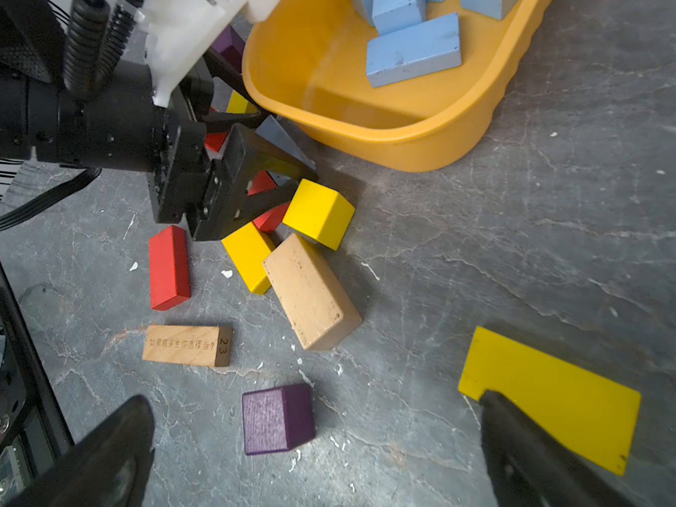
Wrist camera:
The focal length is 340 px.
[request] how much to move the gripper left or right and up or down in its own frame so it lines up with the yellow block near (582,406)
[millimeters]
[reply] Right by 107 mm, down by 37 mm.
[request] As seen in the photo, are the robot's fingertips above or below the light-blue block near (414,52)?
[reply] Below.
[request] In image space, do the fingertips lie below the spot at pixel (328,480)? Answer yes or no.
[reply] No.
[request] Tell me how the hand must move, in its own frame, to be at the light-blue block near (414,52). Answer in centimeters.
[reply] Right by 6.3 cm, up by 7.9 cm, forward by 18.1 cm.
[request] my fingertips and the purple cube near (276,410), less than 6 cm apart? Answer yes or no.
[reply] No.
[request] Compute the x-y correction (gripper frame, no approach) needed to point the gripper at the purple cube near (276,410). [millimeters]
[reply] Left by 21 mm, down by 79 mm.
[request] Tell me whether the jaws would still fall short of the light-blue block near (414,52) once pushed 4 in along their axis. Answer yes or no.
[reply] Yes.
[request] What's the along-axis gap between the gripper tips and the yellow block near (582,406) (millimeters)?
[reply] 28 mm.
